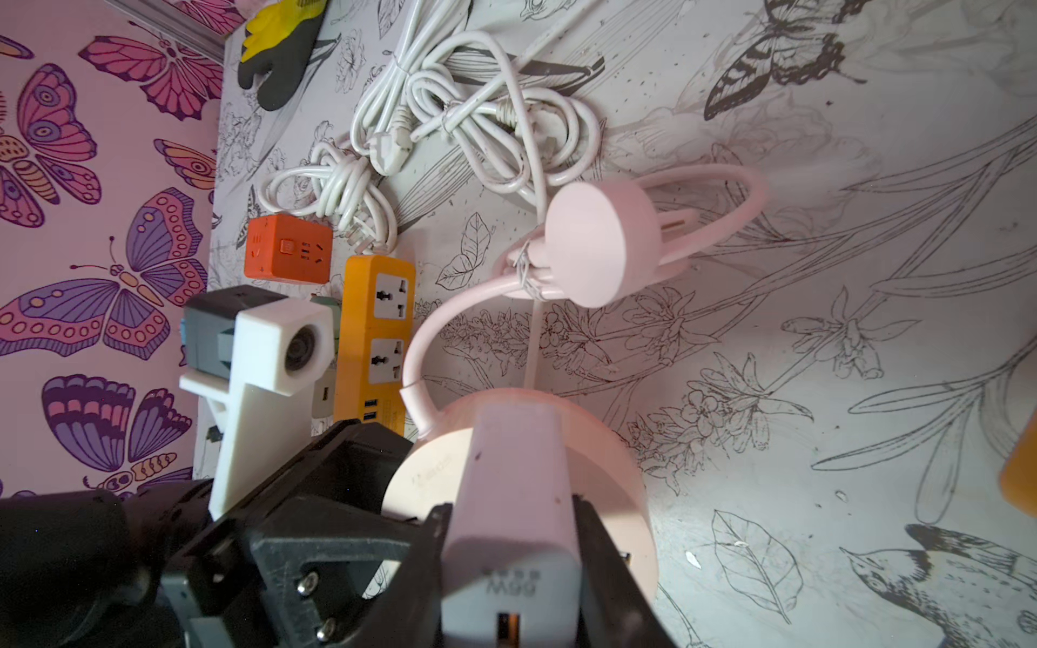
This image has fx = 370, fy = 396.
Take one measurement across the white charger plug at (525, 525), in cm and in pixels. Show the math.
Real size ≈ 2.6 cm
Edge pixels: (449, 525), (576, 525)
Apparent size = 576 − 449 = 127 px
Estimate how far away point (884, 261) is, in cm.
16.3
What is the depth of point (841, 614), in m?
0.164
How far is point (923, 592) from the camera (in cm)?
15.1
